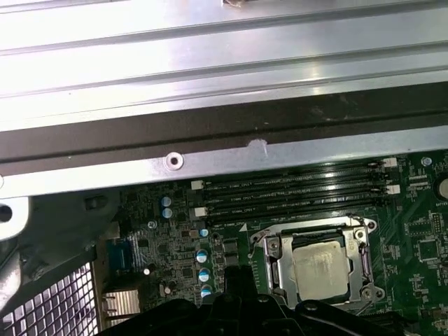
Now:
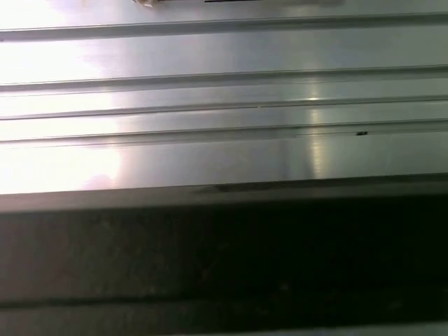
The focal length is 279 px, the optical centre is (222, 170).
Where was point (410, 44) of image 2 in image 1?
[444, 20]
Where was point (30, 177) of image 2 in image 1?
hidden
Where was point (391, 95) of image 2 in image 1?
[430, 63]
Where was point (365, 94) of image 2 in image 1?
[409, 64]
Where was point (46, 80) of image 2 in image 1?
[158, 71]
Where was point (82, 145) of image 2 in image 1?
hidden
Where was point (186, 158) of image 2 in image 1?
hidden
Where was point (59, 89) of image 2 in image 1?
[168, 78]
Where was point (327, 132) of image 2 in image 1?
hidden
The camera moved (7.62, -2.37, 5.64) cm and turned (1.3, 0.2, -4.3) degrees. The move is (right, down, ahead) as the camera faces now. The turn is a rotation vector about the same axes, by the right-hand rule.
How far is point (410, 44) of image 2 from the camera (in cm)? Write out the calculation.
Same point in image 1: (444, 20)
Lens distortion: small
With the camera's turn undone = (444, 20) rotated by (-1.3, -0.2, 4.3) degrees = (450, 45)
Disparity in x = 450 - 410 = 40 px
Pixels from centre = 450 - 222 = 228 px
Depth = (focal length × move right - pixels from centre × move ahead) / disparity = (279 × 7.62 - 228 × 5.64) / 40 = (2125.98 - 1285.92) / 40 = 840.06 / 40 = 21.0 cm
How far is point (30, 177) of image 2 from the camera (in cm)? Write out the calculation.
Same point in image 1: hidden, so can't triangulate
Depth by eye ≈ 20.9 cm
